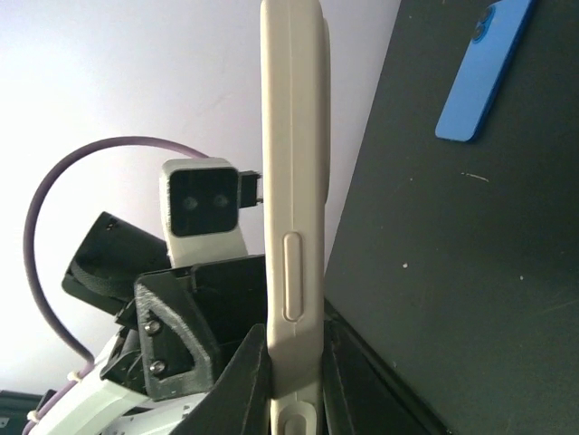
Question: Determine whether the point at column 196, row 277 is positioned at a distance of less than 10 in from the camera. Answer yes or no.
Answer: yes

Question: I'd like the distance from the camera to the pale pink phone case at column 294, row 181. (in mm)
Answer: approximately 71 mm

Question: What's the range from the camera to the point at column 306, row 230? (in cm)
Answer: approximately 7.2 cm

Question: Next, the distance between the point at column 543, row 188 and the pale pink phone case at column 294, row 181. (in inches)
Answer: approximately 11.0 in

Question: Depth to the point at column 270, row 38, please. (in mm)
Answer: approximately 67 mm

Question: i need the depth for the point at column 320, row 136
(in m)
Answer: approximately 0.070 m

